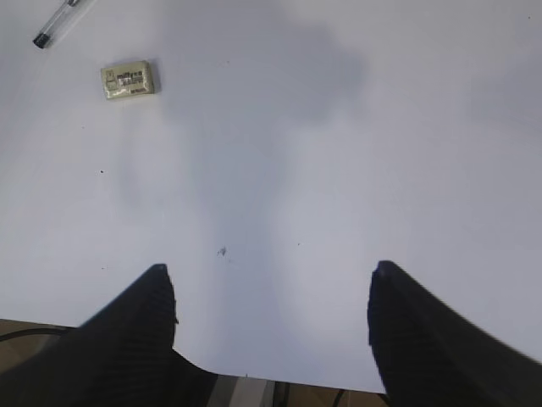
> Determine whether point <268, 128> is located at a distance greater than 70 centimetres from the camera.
no
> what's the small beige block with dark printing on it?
It looks like an eraser in a printed wrapper.
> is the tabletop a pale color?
Yes, it's whitish.
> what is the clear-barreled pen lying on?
The white tabletop.
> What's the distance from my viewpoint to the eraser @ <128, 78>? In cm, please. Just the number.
28.8
